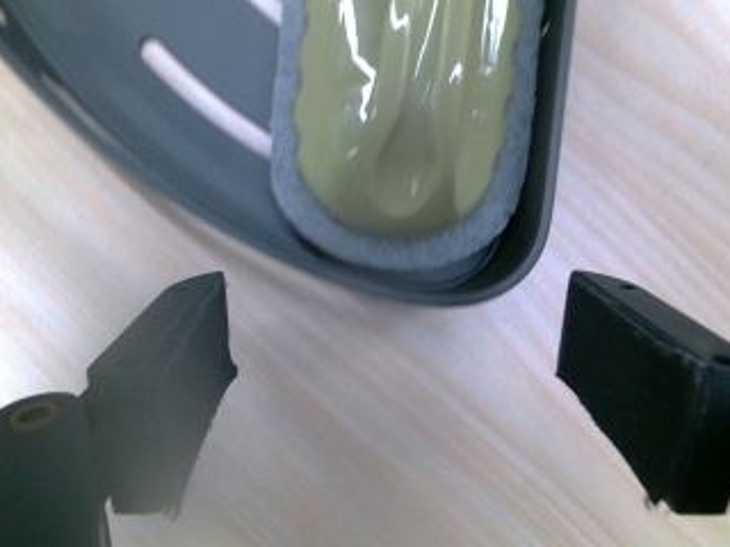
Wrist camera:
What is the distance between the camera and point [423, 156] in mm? 140 mm
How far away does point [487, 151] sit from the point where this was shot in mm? 146 mm
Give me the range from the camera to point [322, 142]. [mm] 145 mm
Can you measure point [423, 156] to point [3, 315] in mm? 155 mm
